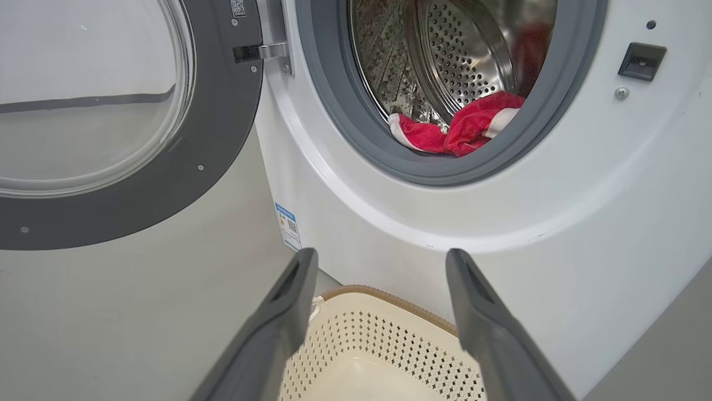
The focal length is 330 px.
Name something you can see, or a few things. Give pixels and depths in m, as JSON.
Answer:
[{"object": "drum", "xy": [464, 53], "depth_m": 0.684}]

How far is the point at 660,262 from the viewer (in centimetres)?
23.6

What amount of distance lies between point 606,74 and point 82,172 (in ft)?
1.767

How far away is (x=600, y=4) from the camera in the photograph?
0.736ft

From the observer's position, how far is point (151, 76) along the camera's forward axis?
403mm

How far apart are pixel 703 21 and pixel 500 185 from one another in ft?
0.607

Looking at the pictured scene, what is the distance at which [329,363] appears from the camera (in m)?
0.517

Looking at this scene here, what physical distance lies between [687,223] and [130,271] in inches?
36.23

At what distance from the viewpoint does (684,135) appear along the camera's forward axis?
0.201 metres

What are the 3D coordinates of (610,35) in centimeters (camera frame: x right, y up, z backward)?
(17.9, 11.7, -22.6)

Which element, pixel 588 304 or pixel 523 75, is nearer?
pixel 588 304

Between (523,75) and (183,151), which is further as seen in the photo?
(523,75)

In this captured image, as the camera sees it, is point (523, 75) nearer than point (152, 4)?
No

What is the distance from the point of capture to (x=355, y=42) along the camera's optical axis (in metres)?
0.500

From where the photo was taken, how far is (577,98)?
256mm

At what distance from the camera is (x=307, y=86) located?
19.19 inches

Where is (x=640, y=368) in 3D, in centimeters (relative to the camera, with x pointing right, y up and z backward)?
(48.9, -28.6, -49.6)

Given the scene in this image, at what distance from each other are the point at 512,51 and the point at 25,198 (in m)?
0.752
